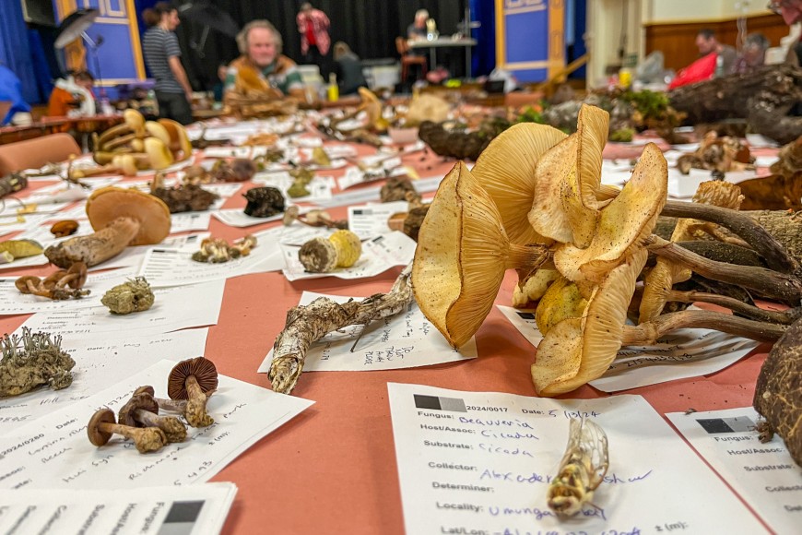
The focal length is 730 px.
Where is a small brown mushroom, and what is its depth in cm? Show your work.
Position in the image: (114, 227)
Edges: (49, 259), (163, 203)
Apparent span = √((163 − 49)² + (259 − 203)²) = 127 px
Physical span ≈ 10.9 cm
Depth = focal length × physical span ÷ apparent span = 730 × 10.9 ÷ 127 = 62.7 cm
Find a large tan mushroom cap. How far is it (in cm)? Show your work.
Position in the image: (460, 257)
Edges: (454, 346), (464, 163)
Apparent span = √((464 − 454)² + (346 − 163)²) = 183 px
Physical span ≈ 9.4 cm
Depth = focal length × physical span ÷ apparent span = 730 × 9.4 ÷ 183 = 37.5 cm
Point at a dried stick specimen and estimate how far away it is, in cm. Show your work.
Position in the image: (328, 323)
Edges: (267, 373), (411, 271)
Apparent span = √((411 − 267)² + (373 − 271)²) = 176 px
Physical span ≈ 10.2 cm
Depth = focal length × physical span ÷ apparent span = 730 × 10.2 ÷ 176 = 42.3 cm
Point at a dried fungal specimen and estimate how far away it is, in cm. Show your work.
Position in the image: (56, 283)
Edges: (17, 288), (86, 280)
Apparent span = √((86 − 17)² + (288 − 280)²) = 69 px
Physical span ≈ 5.2 cm
Depth = focal length × physical span ÷ apparent span = 730 × 5.2 ÷ 69 = 55.0 cm
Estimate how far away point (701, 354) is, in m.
0.403
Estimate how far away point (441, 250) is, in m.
0.388
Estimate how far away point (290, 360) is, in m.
0.386
